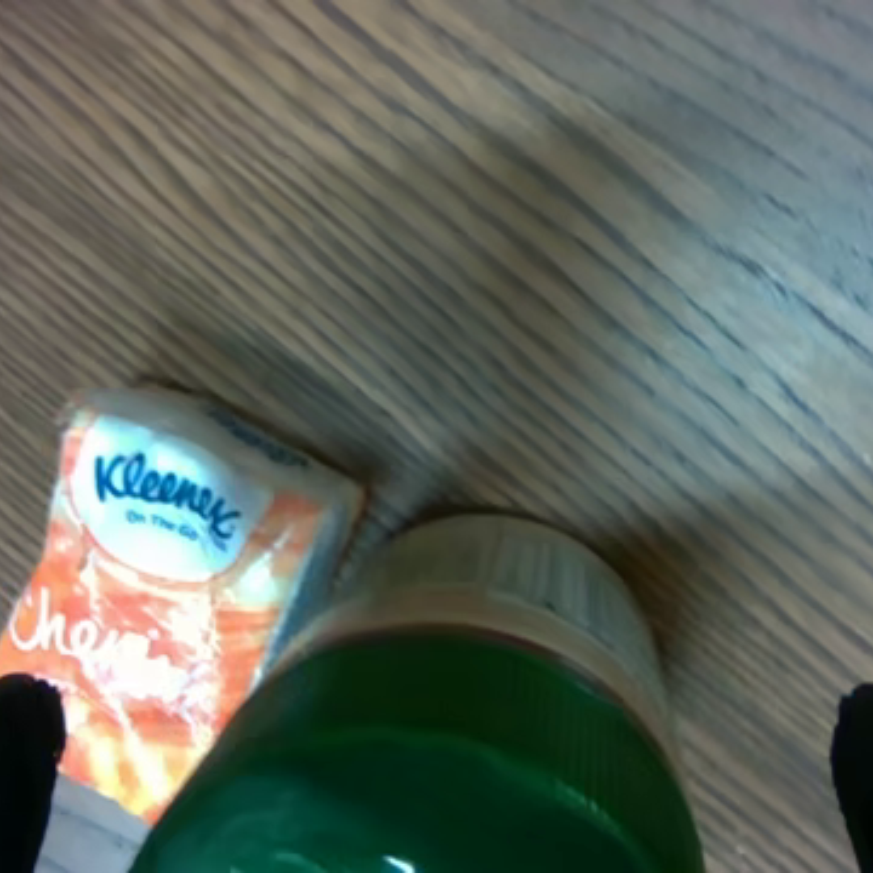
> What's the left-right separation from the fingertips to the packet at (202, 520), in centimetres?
4.5 to the left
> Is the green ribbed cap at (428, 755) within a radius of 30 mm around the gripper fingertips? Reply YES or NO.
YES
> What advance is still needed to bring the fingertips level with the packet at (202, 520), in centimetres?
4.6
